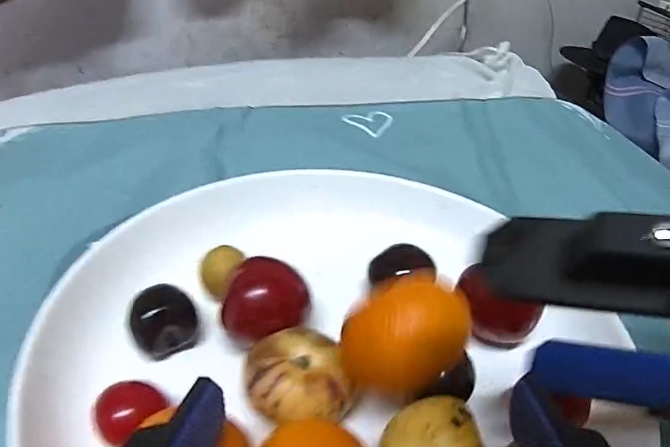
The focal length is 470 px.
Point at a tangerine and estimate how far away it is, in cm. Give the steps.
Position in the image: (406, 336)
Edges: (355, 386), (453, 288)
Size in pixels = sqrt((453 - 355)^2 + (386 - 288)^2) = 139 px
True size ≈ 4.8 cm
Distance from the camera = focal length * true size / size in pixels = 470 * 4.8 / 139 = 16.2 cm
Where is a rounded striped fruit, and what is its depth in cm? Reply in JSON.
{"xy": [299, 376], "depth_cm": 15.4}
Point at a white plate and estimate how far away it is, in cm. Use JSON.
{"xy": [60, 355], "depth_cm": 15.7}
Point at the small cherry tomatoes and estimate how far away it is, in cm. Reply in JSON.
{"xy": [129, 410], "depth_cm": 14.1}
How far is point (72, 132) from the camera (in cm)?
33.4
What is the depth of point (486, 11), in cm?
99.6
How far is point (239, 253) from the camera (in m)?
0.209
